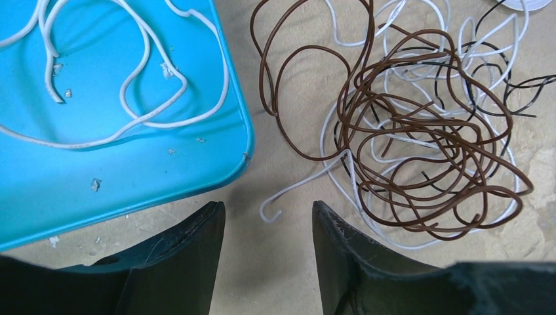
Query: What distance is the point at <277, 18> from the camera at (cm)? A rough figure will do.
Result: 18 cm
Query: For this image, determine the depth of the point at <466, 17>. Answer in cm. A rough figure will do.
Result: 20 cm
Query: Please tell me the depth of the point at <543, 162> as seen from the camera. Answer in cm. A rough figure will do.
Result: 20 cm
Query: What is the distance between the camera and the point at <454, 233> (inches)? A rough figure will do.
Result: 7 in
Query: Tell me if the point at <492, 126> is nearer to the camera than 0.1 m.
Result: no
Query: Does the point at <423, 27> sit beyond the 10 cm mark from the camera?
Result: yes
